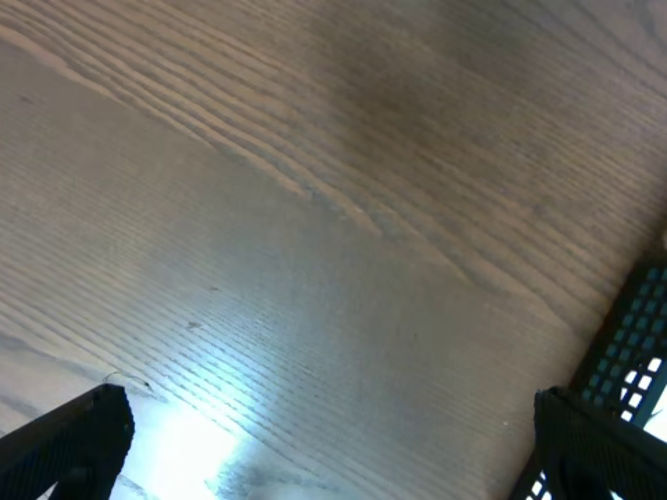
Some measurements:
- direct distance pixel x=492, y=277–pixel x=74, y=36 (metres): 0.357
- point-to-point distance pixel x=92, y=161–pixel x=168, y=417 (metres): 0.197
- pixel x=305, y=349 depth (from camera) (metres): 0.333
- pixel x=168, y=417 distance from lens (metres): 0.330
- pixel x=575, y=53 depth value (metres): 0.340
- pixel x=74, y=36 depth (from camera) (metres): 0.326
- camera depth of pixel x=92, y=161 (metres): 0.327
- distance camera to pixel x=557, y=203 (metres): 0.340
